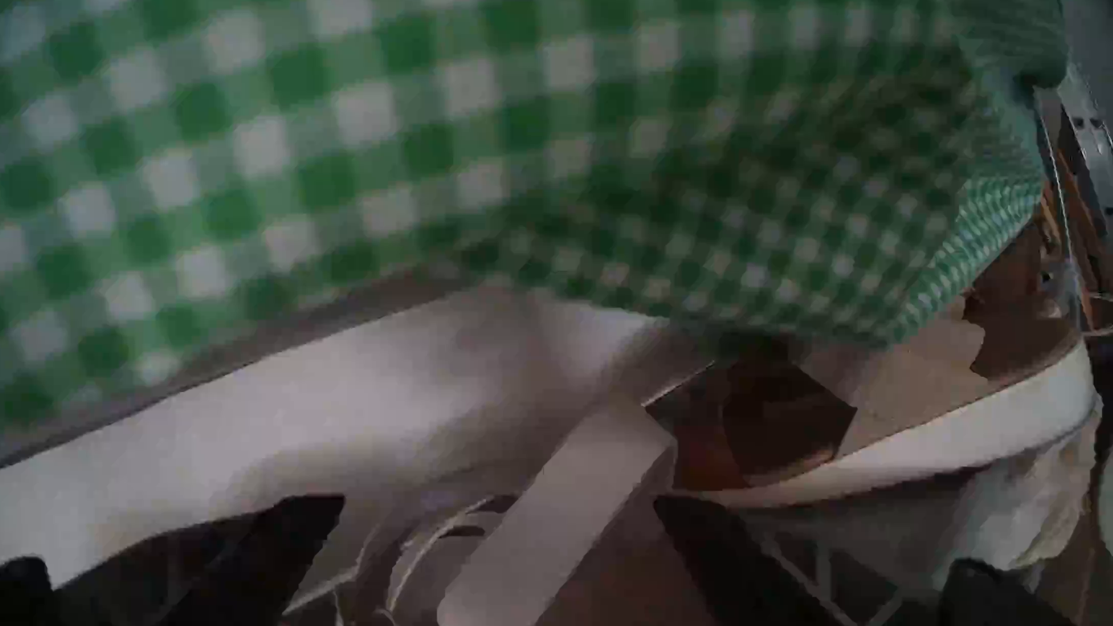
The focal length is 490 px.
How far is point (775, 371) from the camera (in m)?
0.263
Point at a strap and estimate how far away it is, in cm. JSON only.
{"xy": [617, 452], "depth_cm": 9.9}
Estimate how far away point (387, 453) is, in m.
0.352
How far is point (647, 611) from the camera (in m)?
0.118
